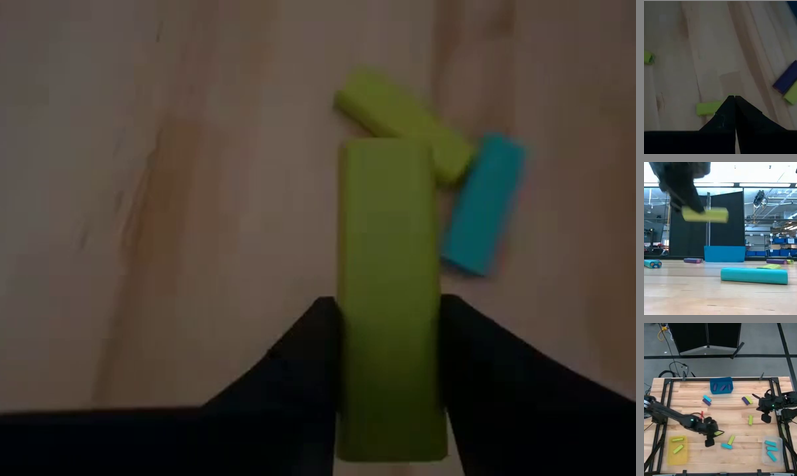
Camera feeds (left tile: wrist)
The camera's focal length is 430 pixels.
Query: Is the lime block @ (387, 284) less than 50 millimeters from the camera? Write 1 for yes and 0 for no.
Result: 0
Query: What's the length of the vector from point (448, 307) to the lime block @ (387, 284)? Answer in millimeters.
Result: My estimate is 15 millimeters.
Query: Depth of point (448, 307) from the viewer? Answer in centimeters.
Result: Somewhere near 9.4 centimeters.
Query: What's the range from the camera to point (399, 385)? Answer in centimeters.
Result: 8.6 centimeters from the camera.
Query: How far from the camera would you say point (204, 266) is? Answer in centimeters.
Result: It's 20.2 centimeters away.
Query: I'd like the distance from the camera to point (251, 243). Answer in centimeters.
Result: The depth is 20.6 centimeters.
